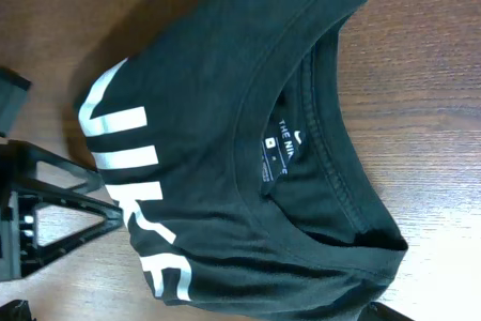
if the hand moves 29cm straight ahead, does it still fall short of the collar at column 284, row 161
Write 1 for yes and 0 for no.
=> 0
Relative to where the hand is now, is the collar at column 284, row 161 left or right?
=> Right, judging by the image.
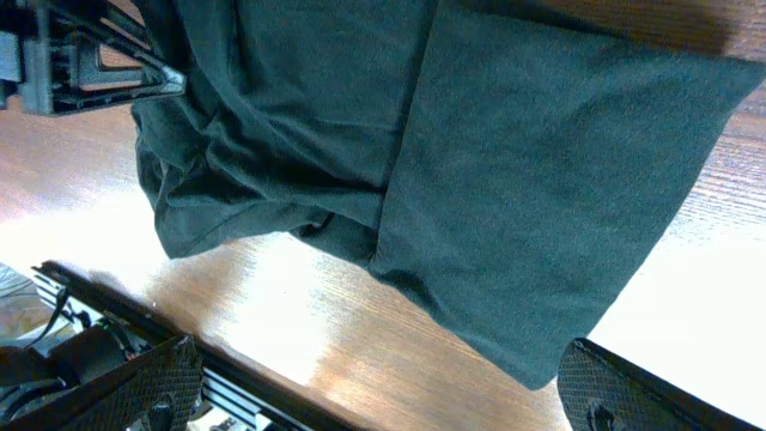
if the hand moves 6cm straight ahead, does it still fall short of the garment at column 480, row 156
Write 1 for yes and 0 for no.
=> 1
Relative to where the hand is now, is the garment at column 480, row 156 left or right?
=> Right, judging by the image.
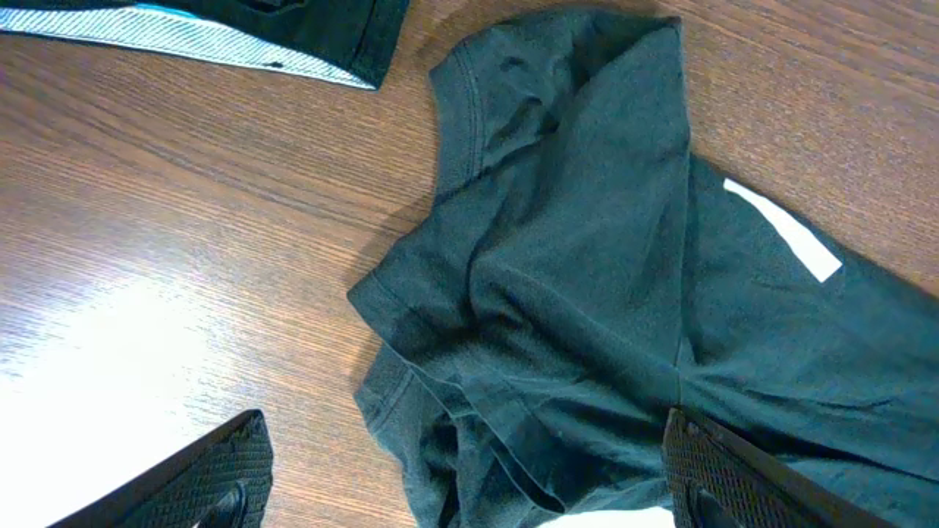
if the hand moves 29cm straight ahead, does it still fall short of the white label at column 784, row 233
Write 1 for yes and 0 for no.
=> 0
Relative to where the hand is now, is the white label at column 784, row 233 left or right?
=> Right, judging by the image.
